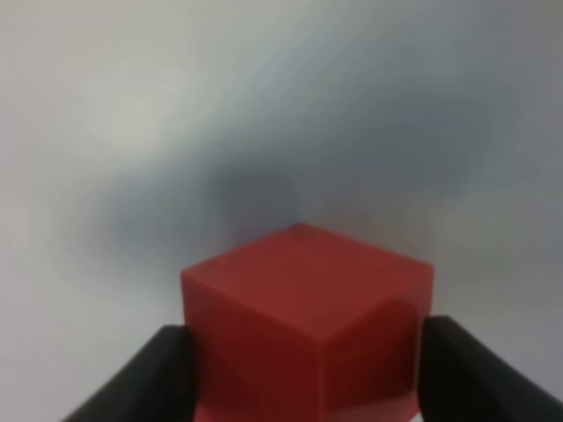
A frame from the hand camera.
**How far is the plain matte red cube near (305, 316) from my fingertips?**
19mm

